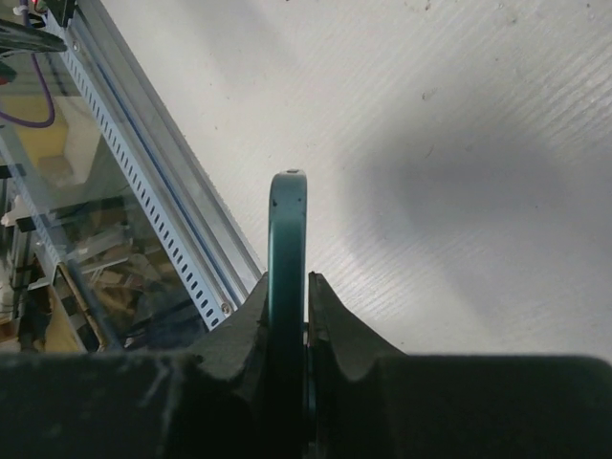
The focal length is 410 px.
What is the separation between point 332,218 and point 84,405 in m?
0.25

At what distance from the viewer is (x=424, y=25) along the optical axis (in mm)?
211

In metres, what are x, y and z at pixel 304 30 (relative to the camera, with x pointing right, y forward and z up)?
(-0.001, 0.260, 0.125)

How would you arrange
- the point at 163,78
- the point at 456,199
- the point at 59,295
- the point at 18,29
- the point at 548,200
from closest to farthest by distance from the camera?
the point at 18,29 → the point at 548,200 → the point at 456,199 → the point at 163,78 → the point at 59,295

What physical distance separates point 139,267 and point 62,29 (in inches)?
11.91

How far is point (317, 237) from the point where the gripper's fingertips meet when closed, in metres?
0.15

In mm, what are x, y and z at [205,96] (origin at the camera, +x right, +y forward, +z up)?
(-83, 339, 110)

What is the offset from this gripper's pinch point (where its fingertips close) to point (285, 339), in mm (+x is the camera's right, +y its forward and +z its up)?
(-1, -56, -6)

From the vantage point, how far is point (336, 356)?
7.5cm

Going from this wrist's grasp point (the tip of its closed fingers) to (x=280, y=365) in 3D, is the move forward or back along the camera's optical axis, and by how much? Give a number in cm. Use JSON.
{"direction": "back", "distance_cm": 5.5}

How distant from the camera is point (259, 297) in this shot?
4.45 inches

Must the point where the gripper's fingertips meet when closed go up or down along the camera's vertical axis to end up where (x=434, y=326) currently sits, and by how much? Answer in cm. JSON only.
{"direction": "down", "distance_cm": 3.9}

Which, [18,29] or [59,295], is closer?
[18,29]

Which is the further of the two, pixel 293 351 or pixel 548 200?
pixel 548 200

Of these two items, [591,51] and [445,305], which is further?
[445,305]

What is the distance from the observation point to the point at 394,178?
0.24 meters

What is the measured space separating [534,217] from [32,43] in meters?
0.24

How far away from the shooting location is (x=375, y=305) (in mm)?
275

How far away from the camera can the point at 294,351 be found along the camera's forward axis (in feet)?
0.31

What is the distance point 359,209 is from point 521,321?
11.1 centimetres

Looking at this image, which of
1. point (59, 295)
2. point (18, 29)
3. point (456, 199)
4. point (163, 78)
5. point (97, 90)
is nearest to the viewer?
point (18, 29)

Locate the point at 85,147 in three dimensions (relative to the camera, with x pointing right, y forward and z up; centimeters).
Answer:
(-30.6, 56.5, 11.3)

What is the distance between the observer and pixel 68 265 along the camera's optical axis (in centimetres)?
69.1

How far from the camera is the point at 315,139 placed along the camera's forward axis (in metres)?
0.28

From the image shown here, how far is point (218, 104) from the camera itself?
331mm

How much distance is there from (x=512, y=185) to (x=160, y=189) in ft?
1.11

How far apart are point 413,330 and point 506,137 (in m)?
0.13
